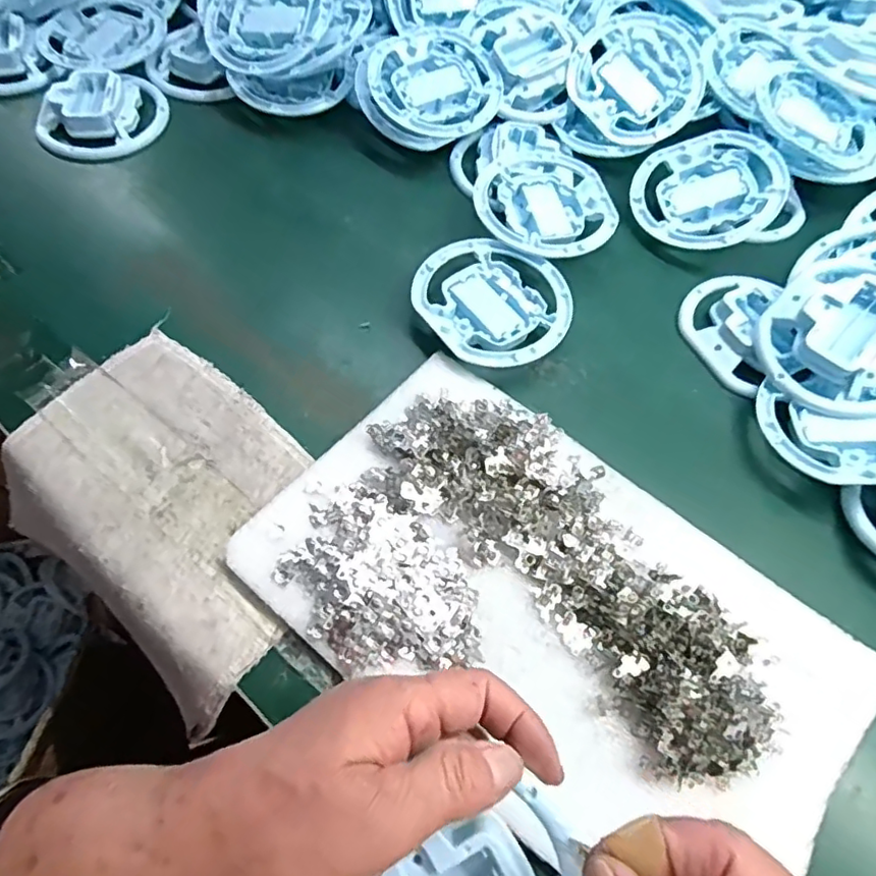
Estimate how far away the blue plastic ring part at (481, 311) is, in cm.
40.7
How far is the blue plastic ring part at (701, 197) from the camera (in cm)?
45.3
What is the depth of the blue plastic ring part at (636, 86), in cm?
48.8
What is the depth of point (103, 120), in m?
0.474
